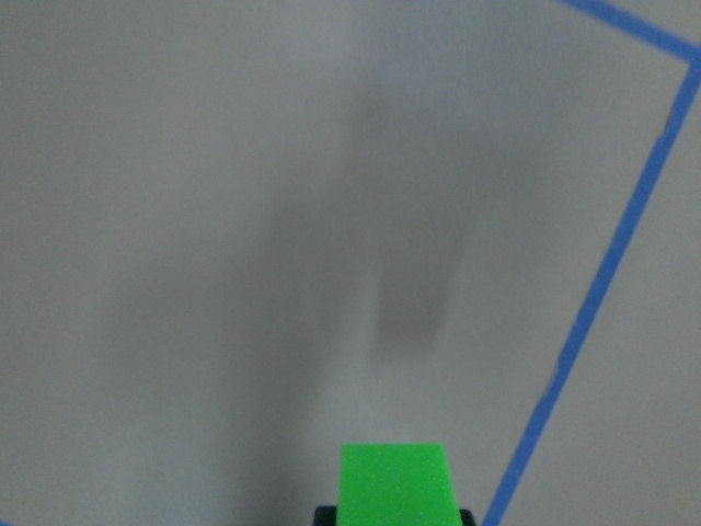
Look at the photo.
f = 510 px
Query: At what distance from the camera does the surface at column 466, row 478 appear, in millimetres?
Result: 294 mm
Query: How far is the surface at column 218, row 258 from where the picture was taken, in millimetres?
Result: 282 mm
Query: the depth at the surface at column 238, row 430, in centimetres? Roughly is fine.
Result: 29 cm
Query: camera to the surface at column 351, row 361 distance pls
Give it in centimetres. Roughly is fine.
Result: 29 cm
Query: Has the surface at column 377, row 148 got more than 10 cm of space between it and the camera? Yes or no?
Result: Yes
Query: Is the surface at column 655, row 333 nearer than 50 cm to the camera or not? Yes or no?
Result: Yes
